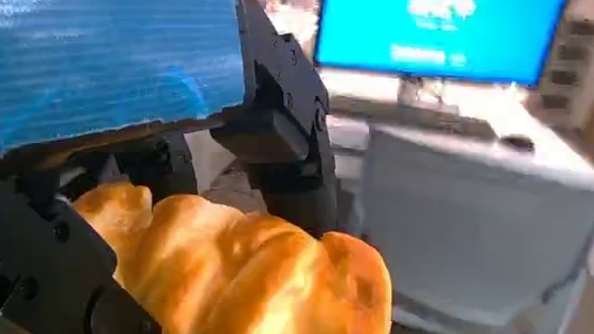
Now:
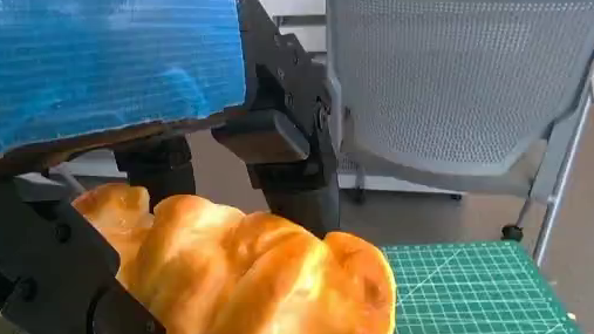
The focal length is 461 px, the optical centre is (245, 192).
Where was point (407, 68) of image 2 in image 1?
[427, 213]
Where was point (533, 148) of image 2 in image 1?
[531, 307]
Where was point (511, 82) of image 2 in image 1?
[517, 245]
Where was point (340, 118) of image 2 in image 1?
hidden
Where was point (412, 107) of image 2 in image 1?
[427, 247]
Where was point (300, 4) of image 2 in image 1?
[344, 138]
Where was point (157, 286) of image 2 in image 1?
moved
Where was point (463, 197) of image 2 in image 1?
out of view
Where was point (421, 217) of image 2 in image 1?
out of view
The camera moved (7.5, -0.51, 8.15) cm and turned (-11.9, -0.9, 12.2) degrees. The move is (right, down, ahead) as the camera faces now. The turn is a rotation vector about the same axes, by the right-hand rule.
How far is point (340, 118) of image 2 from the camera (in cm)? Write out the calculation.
In image 1: hidden, so can't triangulate
Depth by eye ≈ 104.8 cm
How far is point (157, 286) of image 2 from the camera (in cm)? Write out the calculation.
In image 1: it moved, so can't triangulate
Depth by eye ≈ 10.9 cm
